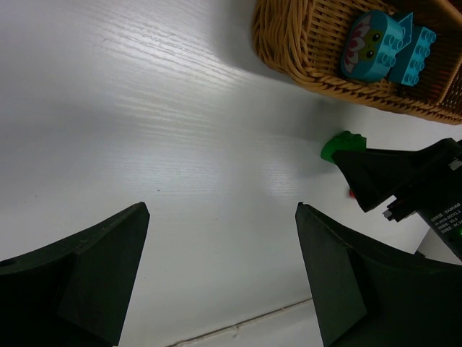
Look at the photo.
- For a narrow frame that holds only half the photo, left or right, which half should go in so the green lego at [347, 141] is excluded?
- Left.
- Laying a cloth over one half of the frame, left or right, which half leaves the green lego at [347, 141] uncovered?
- Left.
